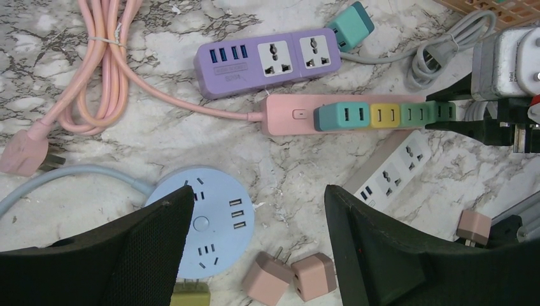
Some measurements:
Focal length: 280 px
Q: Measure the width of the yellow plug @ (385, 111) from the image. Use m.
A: Around 0.025 m across.
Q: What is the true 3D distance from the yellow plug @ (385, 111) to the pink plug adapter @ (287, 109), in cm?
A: Around 10.3 cm, point to point.
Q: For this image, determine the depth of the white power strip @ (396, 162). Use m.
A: Its depth is about 0.351 m.
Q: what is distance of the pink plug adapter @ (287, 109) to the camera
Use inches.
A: Looks like 11.7 in.
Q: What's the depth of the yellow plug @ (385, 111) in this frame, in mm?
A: Roughly 288 mm.
